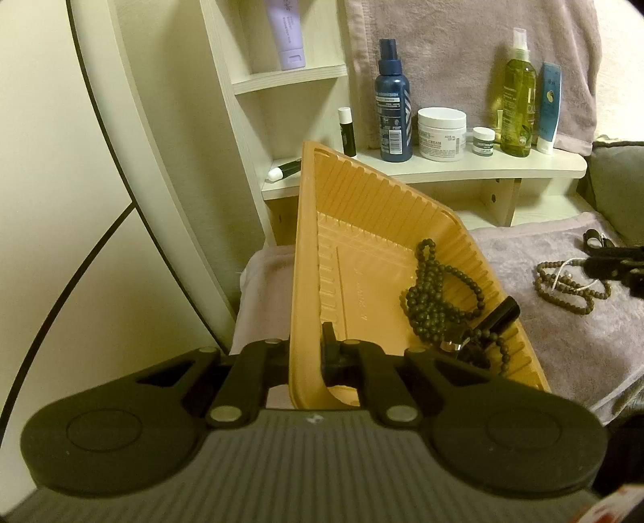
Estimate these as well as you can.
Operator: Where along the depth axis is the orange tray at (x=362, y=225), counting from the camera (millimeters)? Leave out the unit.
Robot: 332
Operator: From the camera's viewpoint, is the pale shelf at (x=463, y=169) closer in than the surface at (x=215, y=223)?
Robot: yes
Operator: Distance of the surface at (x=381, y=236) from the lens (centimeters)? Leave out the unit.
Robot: 34.1
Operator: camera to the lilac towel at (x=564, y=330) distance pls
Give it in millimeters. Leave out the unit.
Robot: 229
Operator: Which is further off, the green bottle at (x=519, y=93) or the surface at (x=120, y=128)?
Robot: surface at (x=120, y=128)
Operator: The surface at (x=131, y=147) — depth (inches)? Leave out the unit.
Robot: 13.7
